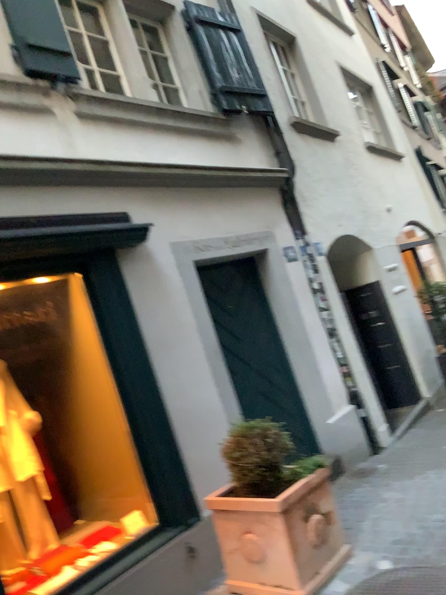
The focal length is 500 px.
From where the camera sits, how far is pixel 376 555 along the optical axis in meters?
2.92

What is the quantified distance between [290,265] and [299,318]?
1.80 feet

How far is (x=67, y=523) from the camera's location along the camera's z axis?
11.5 ft

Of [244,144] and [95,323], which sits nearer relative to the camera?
[95,323]

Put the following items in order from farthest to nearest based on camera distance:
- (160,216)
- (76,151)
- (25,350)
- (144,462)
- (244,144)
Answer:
(244,144), (160,216), (76,151), (144,462), (25,350)

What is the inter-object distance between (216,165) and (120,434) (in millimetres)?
2414

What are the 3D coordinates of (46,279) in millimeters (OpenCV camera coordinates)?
(-1074, -75, 3055)

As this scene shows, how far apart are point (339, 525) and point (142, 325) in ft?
6.26

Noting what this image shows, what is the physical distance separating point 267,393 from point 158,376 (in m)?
1.47

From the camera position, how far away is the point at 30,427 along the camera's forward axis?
11.0ft

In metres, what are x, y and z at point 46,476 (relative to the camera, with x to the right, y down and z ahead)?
(-1.19, 1.26, 3.39)

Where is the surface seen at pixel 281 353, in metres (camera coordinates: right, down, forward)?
(0.57, 0.60, 4.78)

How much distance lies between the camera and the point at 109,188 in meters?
3.53

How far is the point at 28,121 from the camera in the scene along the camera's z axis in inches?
127

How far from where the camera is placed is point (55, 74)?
344cm

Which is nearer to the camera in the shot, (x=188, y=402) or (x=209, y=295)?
(x=188, y=402)

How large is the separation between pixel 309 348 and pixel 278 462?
189cm

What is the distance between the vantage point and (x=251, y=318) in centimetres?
465

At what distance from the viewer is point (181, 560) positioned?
3070mm

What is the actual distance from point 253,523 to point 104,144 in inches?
107

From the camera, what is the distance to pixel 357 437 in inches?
188

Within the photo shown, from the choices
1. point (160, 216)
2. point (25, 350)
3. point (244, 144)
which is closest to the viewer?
point (25, 350)
